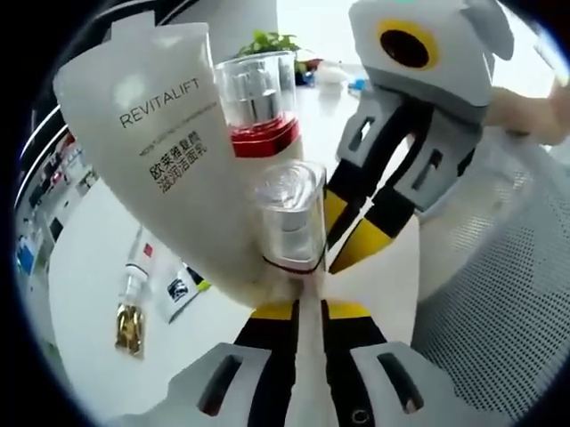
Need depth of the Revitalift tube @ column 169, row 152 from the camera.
About 4.1 cm.
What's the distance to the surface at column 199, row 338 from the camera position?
About 12.6 cm.
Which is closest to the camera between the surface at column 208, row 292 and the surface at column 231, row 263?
The surface at column 231, row 263.
